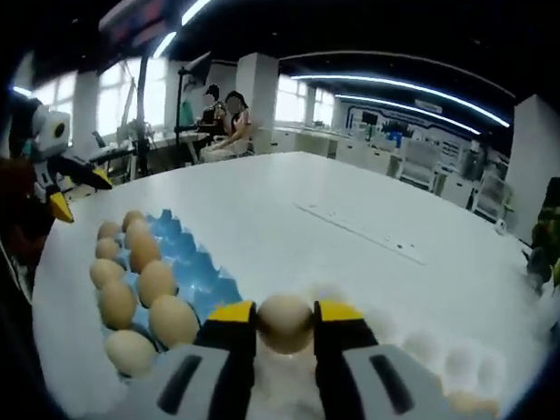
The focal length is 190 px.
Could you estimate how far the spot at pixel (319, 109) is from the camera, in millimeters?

Approximately 5703 mm.

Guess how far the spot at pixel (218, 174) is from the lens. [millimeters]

Approximately 580 mm.

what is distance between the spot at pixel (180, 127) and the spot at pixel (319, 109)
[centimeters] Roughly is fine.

Approximately 543 cm.

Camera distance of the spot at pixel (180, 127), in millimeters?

Approximately 1506 mm.

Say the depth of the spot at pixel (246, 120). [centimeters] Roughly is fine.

Approximately 193 cm.

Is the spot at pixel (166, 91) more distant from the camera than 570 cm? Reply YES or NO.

NO.

